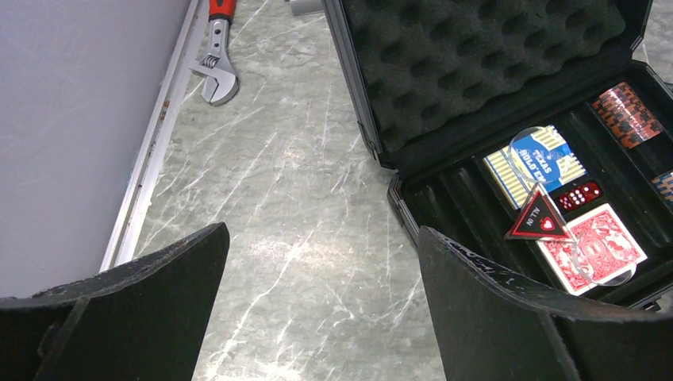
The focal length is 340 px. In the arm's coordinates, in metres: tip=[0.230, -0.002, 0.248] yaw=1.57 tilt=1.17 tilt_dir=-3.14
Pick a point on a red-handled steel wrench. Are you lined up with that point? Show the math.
Red-handled steel wrench: at (213, 67)
Spot straight below the gripper: (332, 269)
Offset right in the picture ≈ -0.158 m
Offset up in the picture ≈ 0.257 m
Picture right, in the arm's axes = (cos(yaw), sin(yaw)) = (cos(1.57), sin(1.57)) = (0.001, 1.000)
Picture up, in the arm's axes = (-sin(yaw), cos(yaw)) = (-1.000, 0.001)
Move = offset right * picture right + offset up * picture up = -0.158 * (0.001, 1.000) + 0.257 * (-1.000, 0.001) = (-0.257, -0.158) m
Target = tip + move = (0.230, -0.002) + (-0.257, -0.158) = (-0.027, -0.160) m
Distance to move = sqrt((-0.257)^2 + (-0.158)^2) = 0.302 m
Lined up (within 0.02 m)? 0.302 >= 0.02, so no
